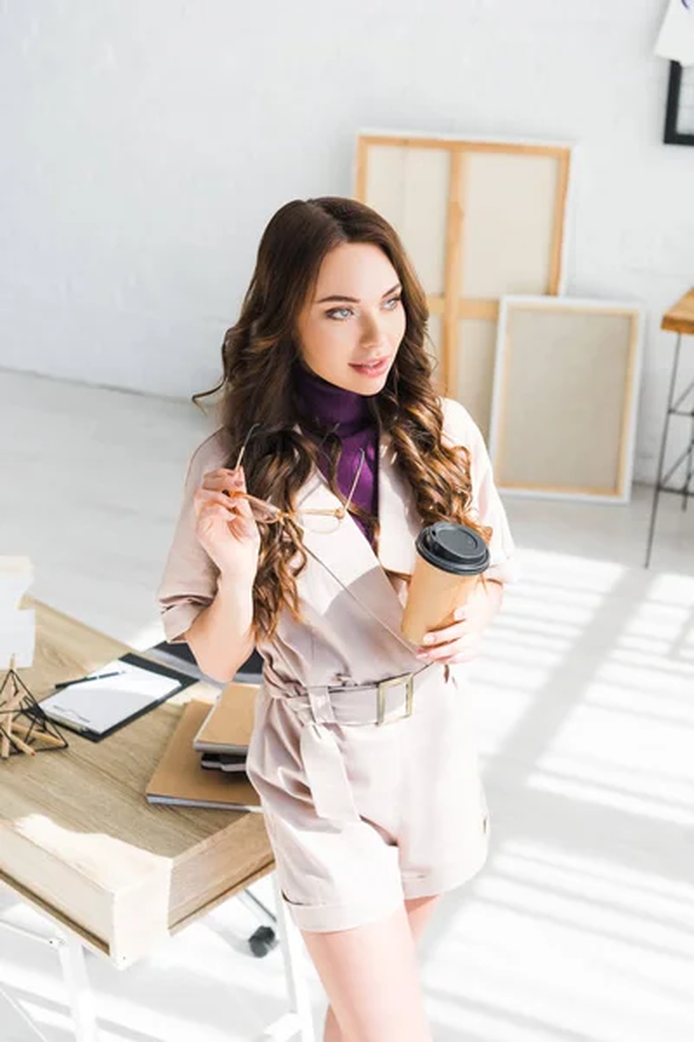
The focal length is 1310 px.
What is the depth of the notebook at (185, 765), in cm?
210.9
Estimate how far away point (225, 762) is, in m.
2.14
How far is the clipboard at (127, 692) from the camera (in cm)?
242.4
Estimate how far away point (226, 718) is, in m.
2.21
